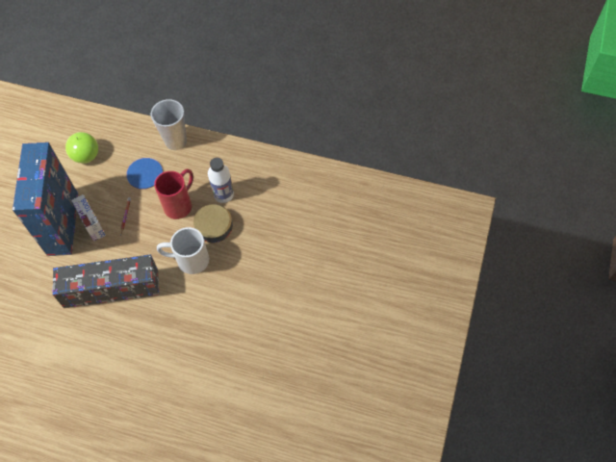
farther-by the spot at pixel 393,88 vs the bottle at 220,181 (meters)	0.99
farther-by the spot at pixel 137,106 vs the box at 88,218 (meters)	0.98
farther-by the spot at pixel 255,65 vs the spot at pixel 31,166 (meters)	1.16
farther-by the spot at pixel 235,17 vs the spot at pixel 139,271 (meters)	1.24
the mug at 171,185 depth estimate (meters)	1.71
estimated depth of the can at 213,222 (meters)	1.67
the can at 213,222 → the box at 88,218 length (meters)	0.27
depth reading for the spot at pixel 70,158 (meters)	1.76
